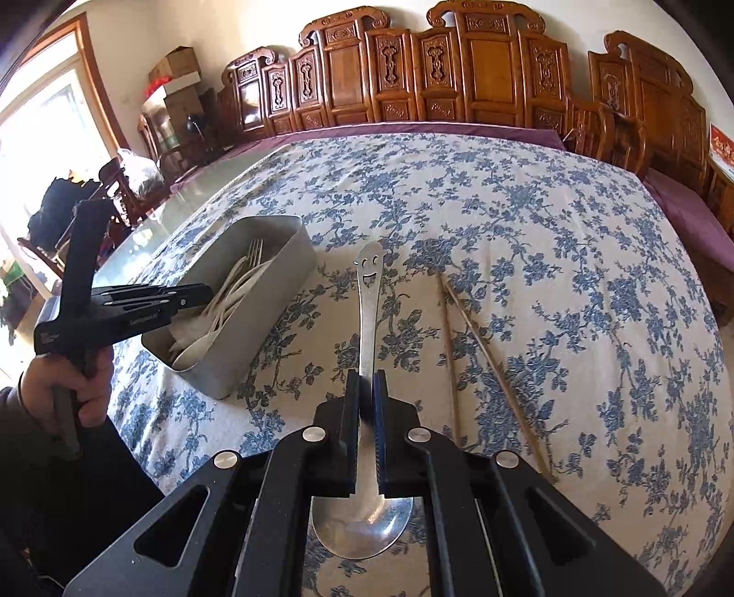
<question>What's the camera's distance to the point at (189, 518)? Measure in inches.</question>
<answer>Approximately 1.8 inches</answer>
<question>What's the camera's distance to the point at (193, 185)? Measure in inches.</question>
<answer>Approximately 30.0 inches</answer>
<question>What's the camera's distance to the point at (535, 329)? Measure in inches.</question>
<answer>Approximately 8.5 inches</answer>
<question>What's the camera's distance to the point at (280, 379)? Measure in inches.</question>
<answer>Approximately 9.3 inches</answer>
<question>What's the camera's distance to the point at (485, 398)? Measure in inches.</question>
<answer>Approximately 7.5 inches</answer>
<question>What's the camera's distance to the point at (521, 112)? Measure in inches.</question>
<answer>Approximately 33.3 inches</answer>
